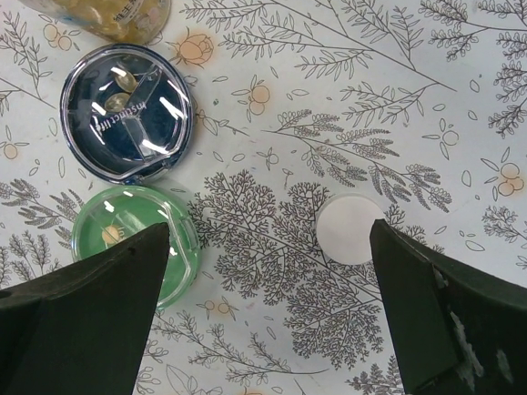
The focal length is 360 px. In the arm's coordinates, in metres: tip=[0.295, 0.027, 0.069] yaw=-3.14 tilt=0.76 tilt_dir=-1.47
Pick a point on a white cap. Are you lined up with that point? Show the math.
White cap: at (350, 228)
Where the gripper would land if it went straight down: (280, 206)
Offset right in the image ≈ 0.039 m
Offset up in the image ≈ -0.009 m
Image right, in the arm's axes = (cos(yaw), sin(yaw)) = (cos(-3.14), sin(-3.14)) = (-1.000, -0.002)
Image up, in the arm's axes = (-sin(yaw), cos(yaw)) = (0.002, -1.000)
Move = offset right · image right + offset up · image up = 0.039 · (-1.000, -0.002) + (-0.009) · (0.002, -1.000) = (-0.039, 0.009) m
New position = tip + move = (0.295, 0.027) + (-0.039, 0.009) = (0.256, 0.036) m
Distance to move = √((-0.039)² + 0.009²) = 0.040 m
Lined up (within 0.02 m)? 0.040 ≥ 0.02, so no
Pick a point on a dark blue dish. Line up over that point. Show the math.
Dark blue dish: at (127, 113)
Where the gripper would land if it went straight down: (280, 206)
Offset right in the image ≈ -0.083 m
Offset up in the image ≈ 0.052 m
Image right, in the arm's axes = (cos(yaw), sin(yaw)) = (cos(-3.14), sin(-3.14)) = (-1.000, -0.002)
Image up, in the arm's axes = (-sin(yaw), cos(yaw)) = (0.002, -1.000)
Move = offset right · image right + offset up · image up = -0.083 · (-1.000, -0.002) + 0.052 · (0.002, -1.000) = (0.083, -0.052) m
New position = tip + move = (0.295, 0.027) + (0.083, -0.052) = (0.378, -0.025) m
Distance to move = √(0.083² + (-0.052)²) = 0.098 m
Already lined up (within 0.02 m)? 0.098 ≥ 0.02, so no
